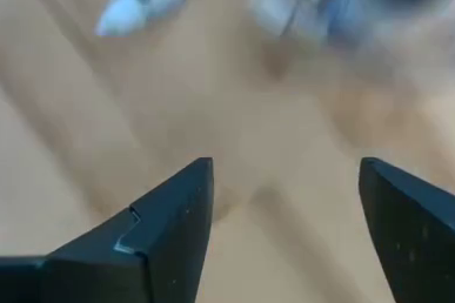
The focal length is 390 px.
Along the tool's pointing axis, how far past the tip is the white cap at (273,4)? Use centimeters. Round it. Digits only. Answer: 12
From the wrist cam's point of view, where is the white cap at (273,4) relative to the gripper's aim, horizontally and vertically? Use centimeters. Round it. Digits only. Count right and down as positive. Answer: +0, -4
